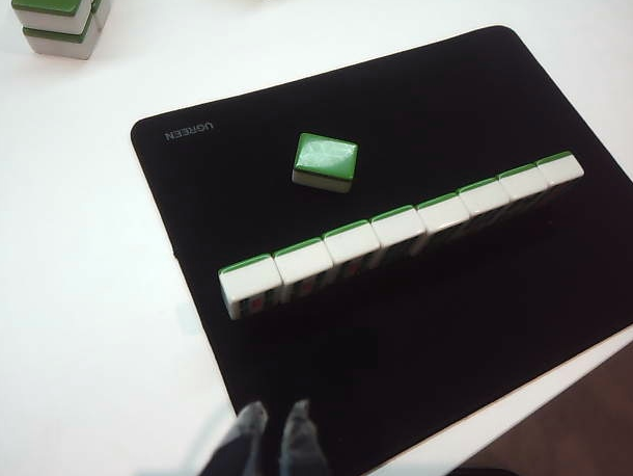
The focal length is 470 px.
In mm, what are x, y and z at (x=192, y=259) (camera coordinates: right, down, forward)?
(-84, 14, 320)

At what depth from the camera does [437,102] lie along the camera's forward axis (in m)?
0.407

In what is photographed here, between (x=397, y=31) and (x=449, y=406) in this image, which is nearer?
(x=449, y=406)

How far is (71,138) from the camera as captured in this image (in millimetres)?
349

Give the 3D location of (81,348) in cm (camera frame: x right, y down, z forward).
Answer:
(-14.3, 6.7, 29.0)

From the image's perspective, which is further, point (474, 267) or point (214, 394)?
point (474, 267)

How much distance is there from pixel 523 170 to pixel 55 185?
0.328 metres

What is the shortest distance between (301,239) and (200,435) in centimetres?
14.1

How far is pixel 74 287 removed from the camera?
30.4 centimetres

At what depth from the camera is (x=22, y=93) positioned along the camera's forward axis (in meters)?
0.360

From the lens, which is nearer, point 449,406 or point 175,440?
point 175,440

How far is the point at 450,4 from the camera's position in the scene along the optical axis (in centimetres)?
46.7

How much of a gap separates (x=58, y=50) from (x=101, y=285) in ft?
0.655

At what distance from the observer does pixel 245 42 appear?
0.412 metres

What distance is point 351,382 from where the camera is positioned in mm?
298

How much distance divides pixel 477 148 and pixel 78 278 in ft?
1.036

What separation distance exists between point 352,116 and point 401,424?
237 mm

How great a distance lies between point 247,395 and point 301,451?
21.7 cm

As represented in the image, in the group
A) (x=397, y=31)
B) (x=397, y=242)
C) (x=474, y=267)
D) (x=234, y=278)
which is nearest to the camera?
(x=234, y=278)

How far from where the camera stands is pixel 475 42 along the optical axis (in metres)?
0.445

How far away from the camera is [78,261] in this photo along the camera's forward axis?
1.023 ft

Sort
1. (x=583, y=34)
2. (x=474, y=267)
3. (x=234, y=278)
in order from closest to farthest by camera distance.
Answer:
(x=234, y=278), (x=474, y=267), (x=583, y=34)

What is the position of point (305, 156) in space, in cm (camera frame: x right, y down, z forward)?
(-0.8, -5.9, 33.8)
